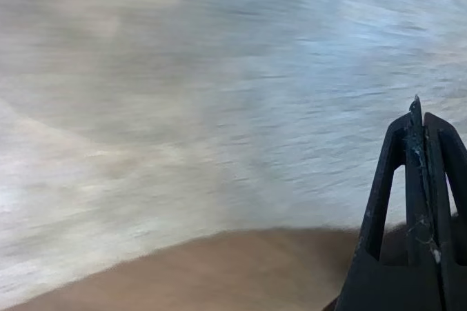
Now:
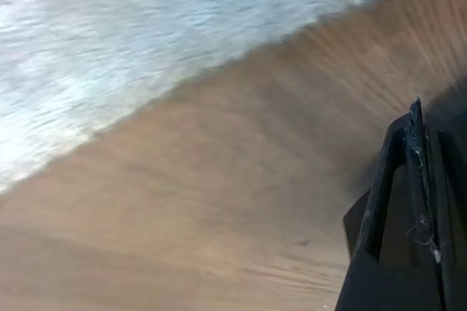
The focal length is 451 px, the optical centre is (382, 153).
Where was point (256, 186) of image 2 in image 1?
[268, 285]
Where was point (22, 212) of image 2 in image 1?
[84, 292]
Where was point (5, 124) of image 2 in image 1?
[95, 240]
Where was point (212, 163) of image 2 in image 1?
[236, 268]
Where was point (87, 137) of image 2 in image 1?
[149, 252]
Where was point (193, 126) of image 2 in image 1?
[226, 244]
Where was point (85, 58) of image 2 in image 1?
[161, 206]
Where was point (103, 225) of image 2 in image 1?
[141, 305]
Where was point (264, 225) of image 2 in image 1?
out of view
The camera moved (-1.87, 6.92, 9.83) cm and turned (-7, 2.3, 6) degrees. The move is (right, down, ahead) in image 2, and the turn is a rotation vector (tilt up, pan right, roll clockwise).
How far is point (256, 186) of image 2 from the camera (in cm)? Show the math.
Same point in image 1: (268, 285)
Lens distortion: small
With the camera's turn undone = (268, 285) rotated by (7, -2.3, -6) degrees = (264, 240)
Parallax in y = 240 - 186 = 54 px
Pixels from centre = 240 - 153 = 87 px
Depth = (focal length * move down - pixels from centre * move ahead) / parallax = (451 * 6.92 - 87 * 9.83) / 54 = (3120.92 - 855.21) / 54 = 2265.71 / 54 = 42.0 cm
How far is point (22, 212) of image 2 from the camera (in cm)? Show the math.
Same point in image 1: (84, 292)
Lens distortion: small
With the camera's turn undone = (84, 292) rotated by (7, -2.3, -6) degrees = (81, 267)
Parallax in x = 81 - 22 = 59 px
Pixels from centre = 81 - 382 = -301 px
Depth = (focal length * move right - pixels from centre * move ahead) / parallax = (451 * (-1.87) - (-301) * 9.83) / 59 = (-843.37 - (-2958.83)) / 59 = 2115.46 / 59 = 35.9 cm
